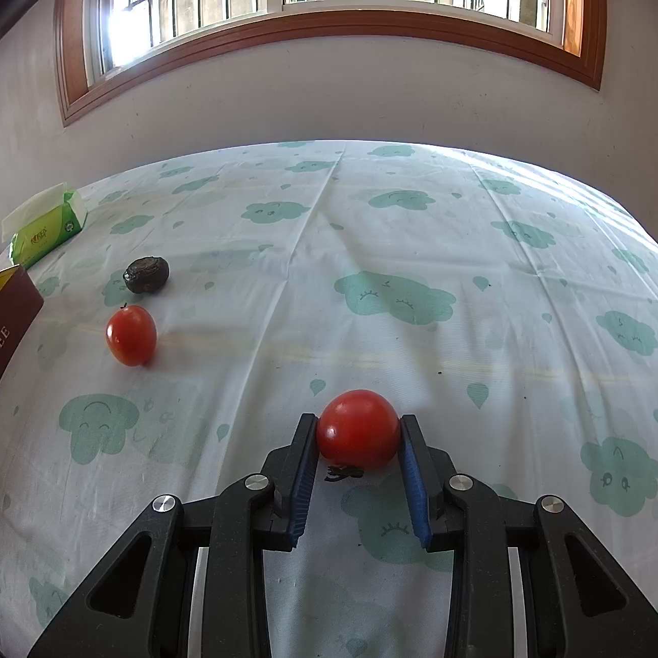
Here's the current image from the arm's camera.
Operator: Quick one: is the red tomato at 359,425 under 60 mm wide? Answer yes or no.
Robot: yes
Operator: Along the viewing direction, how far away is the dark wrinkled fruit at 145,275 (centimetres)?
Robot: About 17.6 cm.
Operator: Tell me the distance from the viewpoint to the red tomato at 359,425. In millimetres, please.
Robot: Looks like 103 mm.
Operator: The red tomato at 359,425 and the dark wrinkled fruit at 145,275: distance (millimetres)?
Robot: The distance is about 180 mm.
